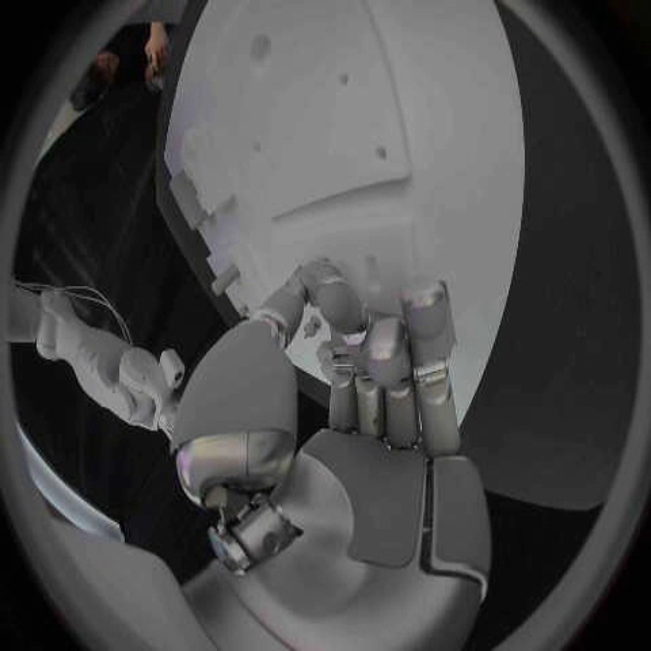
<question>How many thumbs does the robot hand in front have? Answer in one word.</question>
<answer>One</answer>
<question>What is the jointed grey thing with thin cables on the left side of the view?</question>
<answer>a robot arm</answer>
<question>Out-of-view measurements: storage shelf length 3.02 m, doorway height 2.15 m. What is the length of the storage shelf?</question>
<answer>3.02 m</answer>
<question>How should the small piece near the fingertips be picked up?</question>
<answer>pinch it gently between thumb and fingertip</answer>
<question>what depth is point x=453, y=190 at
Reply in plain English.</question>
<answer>It's about 6.2 cm away.</answer>
